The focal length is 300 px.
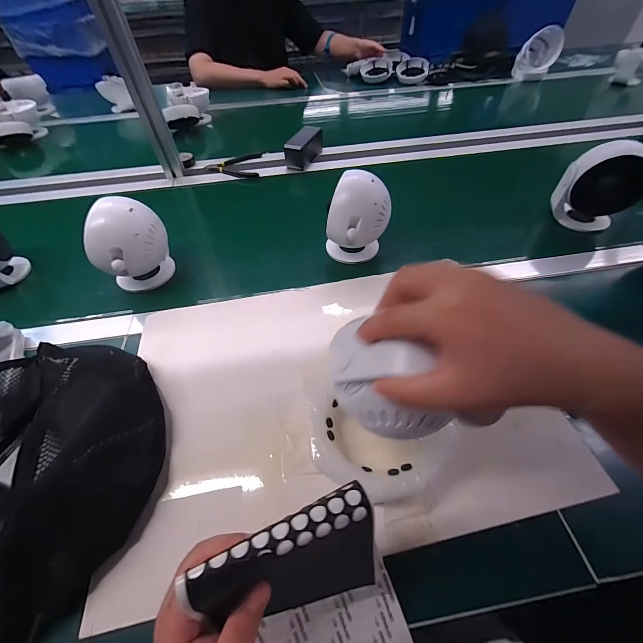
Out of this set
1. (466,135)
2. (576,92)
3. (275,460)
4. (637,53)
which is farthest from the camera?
(576,92)

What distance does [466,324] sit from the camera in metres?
0.16

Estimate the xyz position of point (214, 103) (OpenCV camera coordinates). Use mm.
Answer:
(-417, -853, 1189)

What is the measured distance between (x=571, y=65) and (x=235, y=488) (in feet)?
6.60

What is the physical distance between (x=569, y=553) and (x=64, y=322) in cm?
68.3

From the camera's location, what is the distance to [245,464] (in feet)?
1.06

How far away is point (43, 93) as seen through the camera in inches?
42.97

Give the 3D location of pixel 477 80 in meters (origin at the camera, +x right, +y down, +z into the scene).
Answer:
(0.612, -0.945, 1.191)

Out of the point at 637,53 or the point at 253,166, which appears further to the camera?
the point at 637,53

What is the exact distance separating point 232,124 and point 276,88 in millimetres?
564

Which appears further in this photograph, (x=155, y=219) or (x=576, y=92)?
(x=576, y=92)

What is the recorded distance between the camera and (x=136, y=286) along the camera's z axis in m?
0.51

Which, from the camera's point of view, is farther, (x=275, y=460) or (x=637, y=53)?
(x=637, y=53)

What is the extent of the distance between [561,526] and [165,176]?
931mm

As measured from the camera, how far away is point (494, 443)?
32.5 centimetres

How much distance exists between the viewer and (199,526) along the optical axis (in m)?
0.29

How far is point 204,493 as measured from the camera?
30.2 cm

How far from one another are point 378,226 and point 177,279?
2.132 feet

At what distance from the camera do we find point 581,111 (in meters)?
1.24

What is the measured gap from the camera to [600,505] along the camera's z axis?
28.7cm

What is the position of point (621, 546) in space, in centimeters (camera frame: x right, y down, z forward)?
(26.5, 19.9, 26.8)

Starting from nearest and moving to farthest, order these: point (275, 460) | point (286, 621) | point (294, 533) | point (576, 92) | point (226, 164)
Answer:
1. point (294, 533)
2. point (286, 621)
3. point (275, 460)
4. point (226, 164)
5. point (576, 92)

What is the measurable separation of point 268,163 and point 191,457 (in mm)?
709
